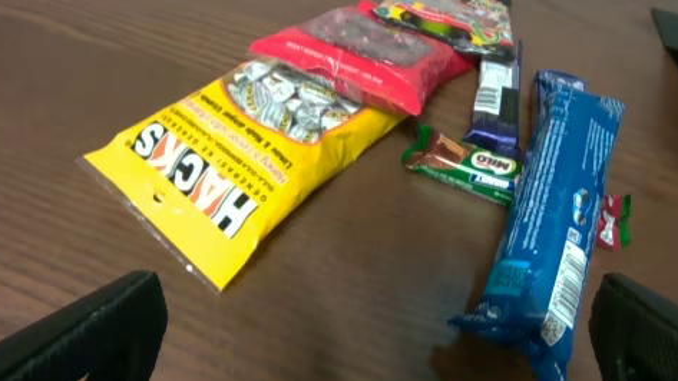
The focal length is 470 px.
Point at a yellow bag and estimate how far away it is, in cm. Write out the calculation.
Location: (214, 168)
Edge pixels: (151, 224), (306, 78)
Span in pixels = √((306 - 151)² + (224 - 78)²) = 213 px
Actual span ≈ 11.9 cm
Depth = focal length · actual span / span in pixels = 470 · 11.9 / 213 = 26.3 cm
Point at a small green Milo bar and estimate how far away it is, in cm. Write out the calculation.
Location: (480, 172)
Edge pixels: (454, 185), (469, 146)
Span in pixels = √((469 - 454)² + (185 - 146)²) = 42 px
Actual span ≈ 2.6 cm
Depth = focal length · actual span / span in pixels = 470 · 2.6 / 42 = 29.1 cm
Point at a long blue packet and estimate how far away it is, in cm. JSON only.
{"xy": [525, 312], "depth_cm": 20.0}
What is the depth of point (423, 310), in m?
0.23
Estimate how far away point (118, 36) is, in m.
0.35
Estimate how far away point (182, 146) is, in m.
0.25
